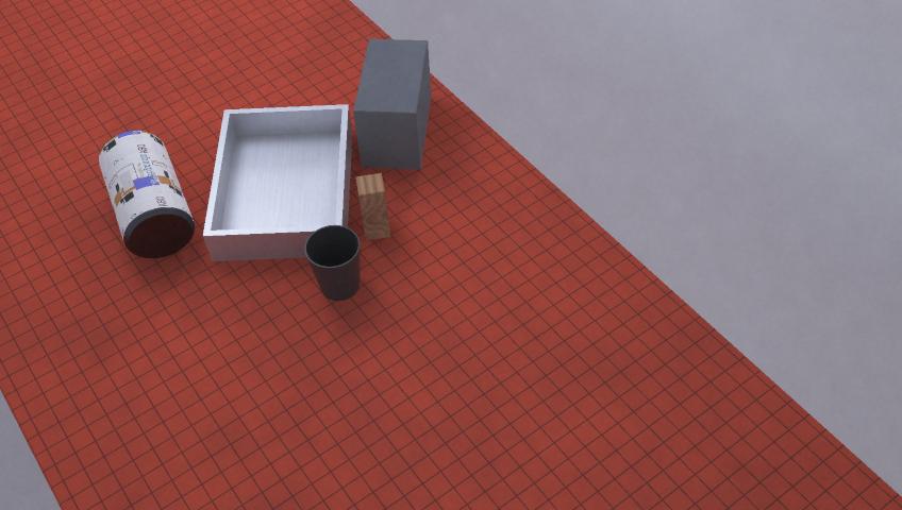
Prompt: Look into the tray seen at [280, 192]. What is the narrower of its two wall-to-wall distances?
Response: 12 cm

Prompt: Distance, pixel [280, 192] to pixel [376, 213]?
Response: 12 cm

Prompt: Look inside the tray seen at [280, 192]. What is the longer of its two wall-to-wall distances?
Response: 16 cm

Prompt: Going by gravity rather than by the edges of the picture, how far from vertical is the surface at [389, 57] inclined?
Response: 90°

